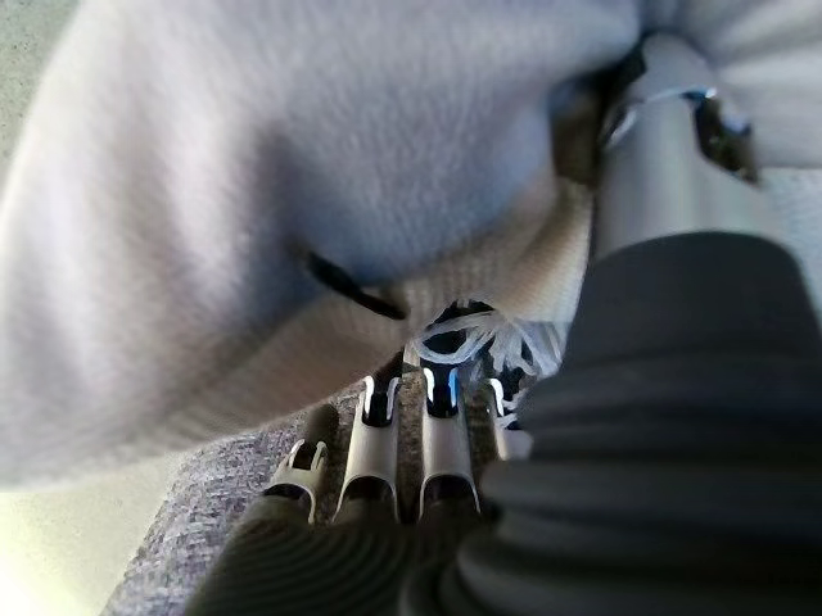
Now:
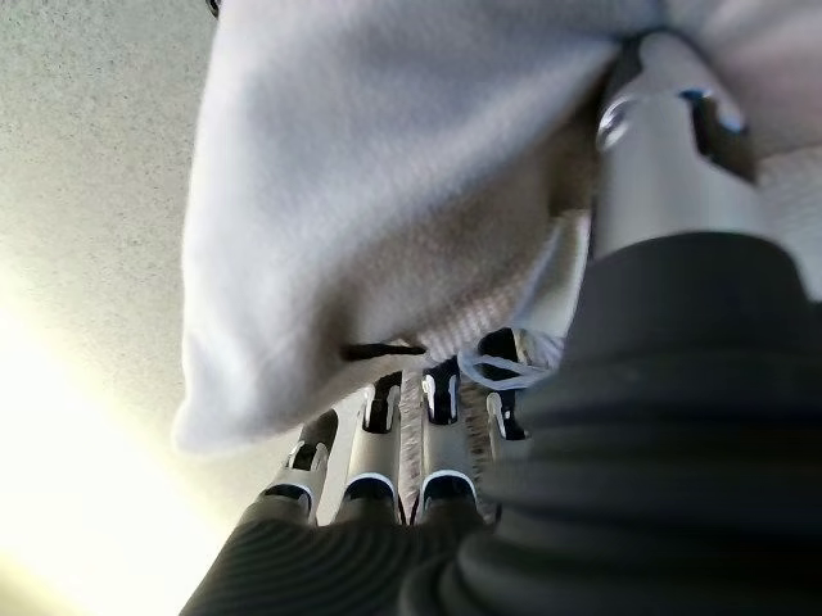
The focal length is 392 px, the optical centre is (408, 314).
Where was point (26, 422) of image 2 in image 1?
out of view
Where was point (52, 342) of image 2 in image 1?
out of view
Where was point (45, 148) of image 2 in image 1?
out of view
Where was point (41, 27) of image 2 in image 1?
out of view
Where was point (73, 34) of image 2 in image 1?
out of view
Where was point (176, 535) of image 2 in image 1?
out of view
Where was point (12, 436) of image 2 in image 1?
out of view
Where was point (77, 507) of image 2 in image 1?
out of view
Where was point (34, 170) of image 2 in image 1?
out of view
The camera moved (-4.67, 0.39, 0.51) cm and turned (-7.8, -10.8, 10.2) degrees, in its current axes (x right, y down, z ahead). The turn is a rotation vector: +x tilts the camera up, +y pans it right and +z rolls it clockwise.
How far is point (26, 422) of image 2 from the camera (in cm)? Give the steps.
Match in image 1: out of view, so can't triangulate
Estimated depth ≈ 52.7 cm
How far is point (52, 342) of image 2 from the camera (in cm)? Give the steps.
Match in image 1: out of view, so can't triangulate
Estimated depth ≈ 46.4 cm
